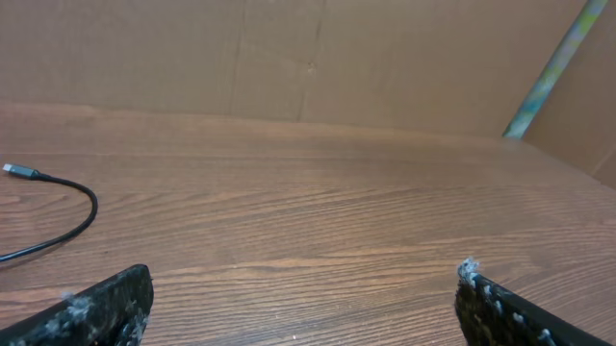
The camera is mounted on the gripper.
Which lies at the greater depth: the spot at pixel (406,237) or the spot at pixel (228,296)?
Answer: the spot at pixel (406,237)
Work out how far the spot at pixel (220,29) is from the spot at pixel (192,266).
Answer: 0.397 m
What's the z-distance of the spot at pixel (498,117) from the camera?
Answer: 0.879 m
which one is more distant the spot at pixel (220,29) or the spot at pixel (289,69)
Answer: the spot at pixel (289,69)
Need depth of the spot at pixel (373,250) from the camera.
Answer: 0.371 m
